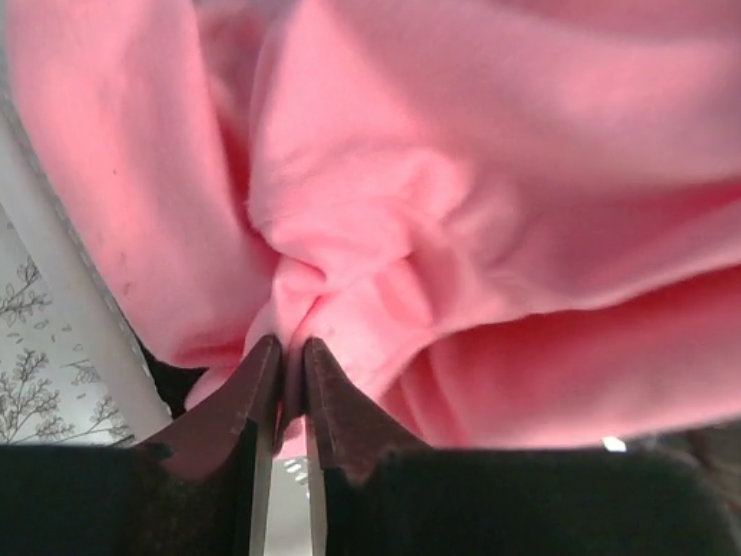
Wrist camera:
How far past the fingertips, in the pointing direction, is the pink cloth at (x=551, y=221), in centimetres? Ignoring sideways offset, the pink cloth at (x=551, y=221) is ahead of the fingertips along the approach axis by 2.4 centimetres.
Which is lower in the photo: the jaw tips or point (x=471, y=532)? In the photo, point (x=471, y=532) appears lower than the jaw tips.
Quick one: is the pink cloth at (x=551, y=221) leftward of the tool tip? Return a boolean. false
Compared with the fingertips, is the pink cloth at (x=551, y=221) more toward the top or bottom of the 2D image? The pink cloth at (x=551, y=221) is closer to the top edge than the fingertips.
